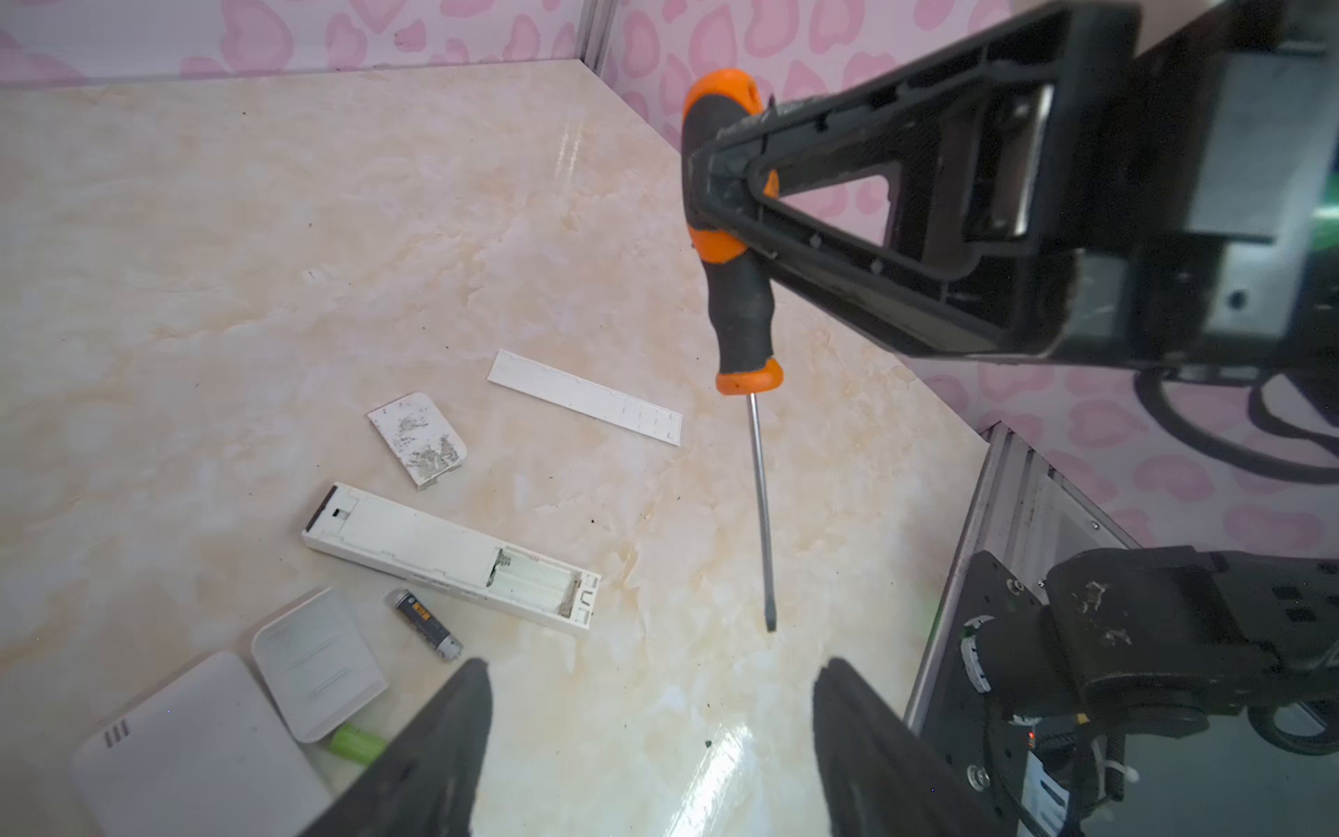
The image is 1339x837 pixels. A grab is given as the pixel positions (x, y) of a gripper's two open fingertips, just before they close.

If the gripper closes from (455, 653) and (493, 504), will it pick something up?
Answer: Yes

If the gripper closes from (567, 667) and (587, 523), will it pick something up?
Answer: No

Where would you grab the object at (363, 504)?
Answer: [[440, 618], [481, 524]]

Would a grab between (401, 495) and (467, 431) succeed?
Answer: Yes

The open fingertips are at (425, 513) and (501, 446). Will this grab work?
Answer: No

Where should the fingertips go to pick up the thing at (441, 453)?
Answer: [[373, 464], [461, 418]]

